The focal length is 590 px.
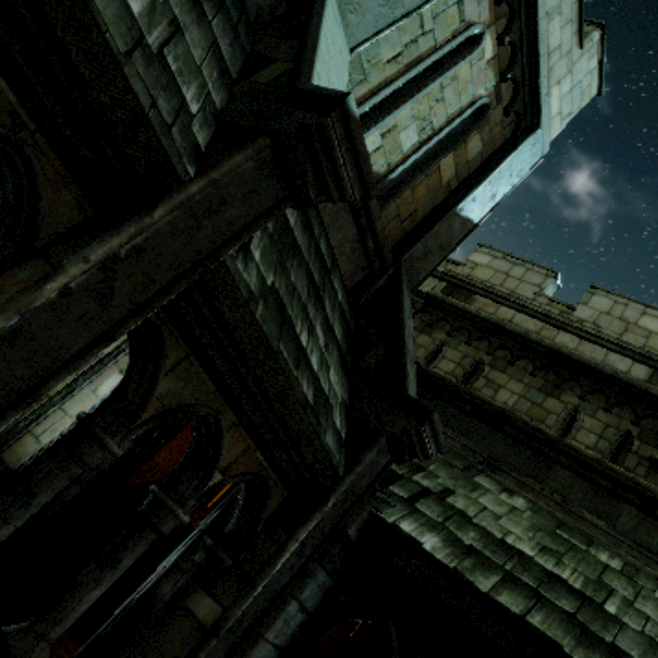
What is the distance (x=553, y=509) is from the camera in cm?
639

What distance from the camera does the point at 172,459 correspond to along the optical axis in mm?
12149

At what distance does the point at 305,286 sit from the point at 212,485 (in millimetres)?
1681

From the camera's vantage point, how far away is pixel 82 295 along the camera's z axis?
3.07 metres

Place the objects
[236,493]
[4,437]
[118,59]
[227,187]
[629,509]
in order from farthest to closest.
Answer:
[4,437], [629,509], [236,493], [227,187], [118,59]

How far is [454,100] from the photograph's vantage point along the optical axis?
6.94 metres

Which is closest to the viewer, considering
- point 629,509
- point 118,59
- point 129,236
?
point 118,59

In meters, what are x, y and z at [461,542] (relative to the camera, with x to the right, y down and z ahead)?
(1.26, 1.96, 5.56)

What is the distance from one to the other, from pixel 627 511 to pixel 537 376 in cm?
532

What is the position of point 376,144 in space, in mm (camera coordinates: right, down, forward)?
(544, -2034, 6325)

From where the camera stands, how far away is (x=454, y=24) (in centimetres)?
639

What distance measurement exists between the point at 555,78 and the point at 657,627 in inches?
278

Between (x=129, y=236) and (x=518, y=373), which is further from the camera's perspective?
(x=518, y=373)

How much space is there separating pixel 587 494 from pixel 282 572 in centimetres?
358

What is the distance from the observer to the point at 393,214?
276 inches

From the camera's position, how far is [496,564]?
535 centimetres

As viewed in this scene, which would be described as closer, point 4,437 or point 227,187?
point 227,187

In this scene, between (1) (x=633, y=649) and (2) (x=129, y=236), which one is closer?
(2) (x=129, y=236)

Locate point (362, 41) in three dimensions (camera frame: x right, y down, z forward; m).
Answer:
(0.32, -2.67, 5.26)

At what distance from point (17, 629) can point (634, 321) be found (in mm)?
10969

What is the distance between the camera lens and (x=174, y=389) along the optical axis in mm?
4194

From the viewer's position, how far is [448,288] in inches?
531

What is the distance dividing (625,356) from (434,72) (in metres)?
7.27
